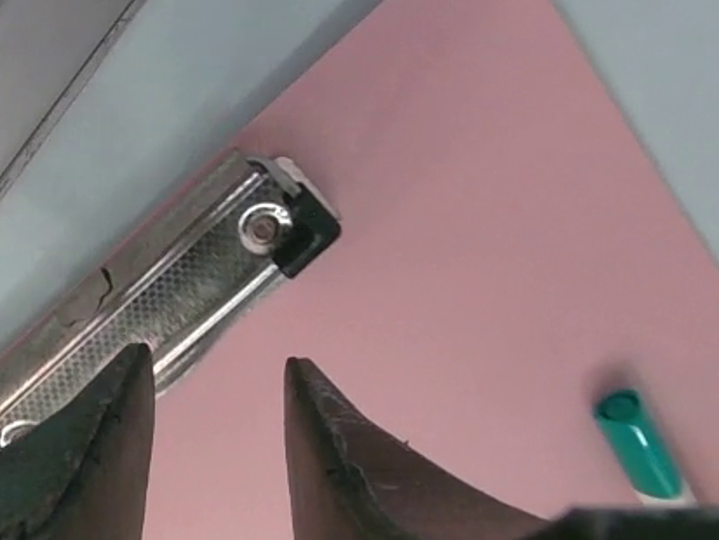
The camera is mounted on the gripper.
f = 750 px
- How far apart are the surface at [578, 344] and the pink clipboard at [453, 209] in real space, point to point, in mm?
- 52 millimeters
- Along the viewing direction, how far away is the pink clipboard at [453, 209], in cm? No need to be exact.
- 17 centimeters
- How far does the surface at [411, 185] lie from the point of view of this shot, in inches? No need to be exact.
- 7 inches
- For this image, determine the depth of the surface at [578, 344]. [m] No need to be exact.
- 0.20 meters
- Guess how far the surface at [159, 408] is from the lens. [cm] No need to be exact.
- 17 centimeters
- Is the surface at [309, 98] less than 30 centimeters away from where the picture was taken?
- yes
